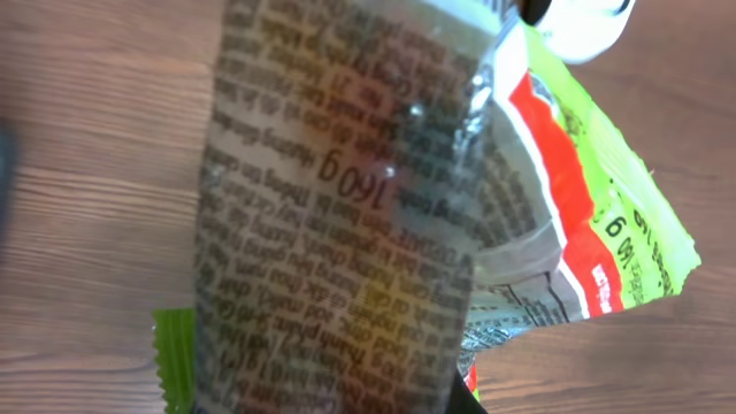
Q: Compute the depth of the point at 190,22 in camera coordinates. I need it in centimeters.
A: ~34.9 centimeters
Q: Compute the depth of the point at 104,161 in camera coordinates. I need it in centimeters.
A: ~33.5 centimeters
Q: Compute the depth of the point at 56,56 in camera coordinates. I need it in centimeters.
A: ~32.6 centimeters
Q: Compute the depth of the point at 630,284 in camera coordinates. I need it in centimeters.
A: ~9.6 centimeters
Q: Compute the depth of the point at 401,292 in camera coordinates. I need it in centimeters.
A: ~6.2 centimeters
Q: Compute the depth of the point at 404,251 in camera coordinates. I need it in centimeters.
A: ~6.1 centimeters
